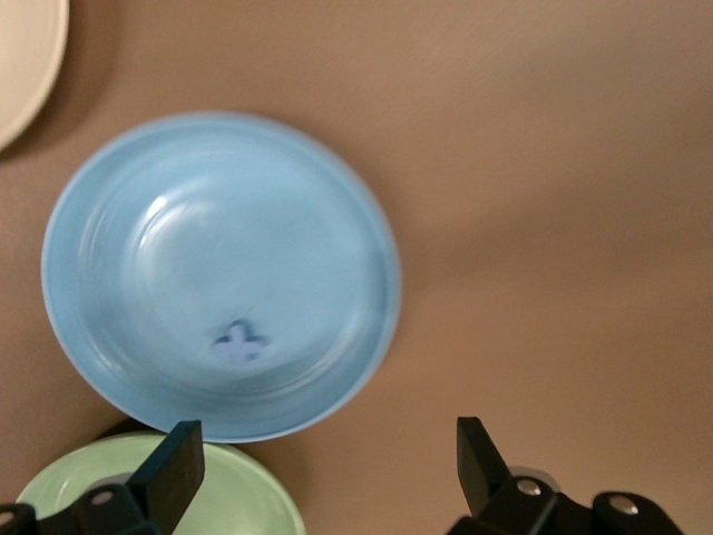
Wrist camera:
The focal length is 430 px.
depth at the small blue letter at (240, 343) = 27.3 cm
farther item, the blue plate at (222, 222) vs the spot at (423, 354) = The spot at (423, 354)
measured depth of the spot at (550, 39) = 24.4 cm
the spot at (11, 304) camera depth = 26.4 cm
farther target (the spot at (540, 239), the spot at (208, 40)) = The spot at (540, 239)
